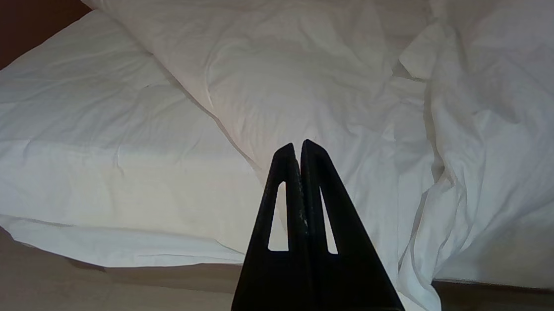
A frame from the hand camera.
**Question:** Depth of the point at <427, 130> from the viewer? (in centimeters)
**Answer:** Roughly 44.7 cm.

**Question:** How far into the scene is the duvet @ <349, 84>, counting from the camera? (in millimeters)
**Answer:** Roughly 502 mm.

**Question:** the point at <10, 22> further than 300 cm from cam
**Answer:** No.

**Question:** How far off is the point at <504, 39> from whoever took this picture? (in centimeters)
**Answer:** Roughly 52.1 cm.

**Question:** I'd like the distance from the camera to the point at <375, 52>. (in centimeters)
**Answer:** Roughly 59.4 cm.

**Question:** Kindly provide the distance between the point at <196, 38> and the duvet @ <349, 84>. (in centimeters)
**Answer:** Roughly 26.0 cm.

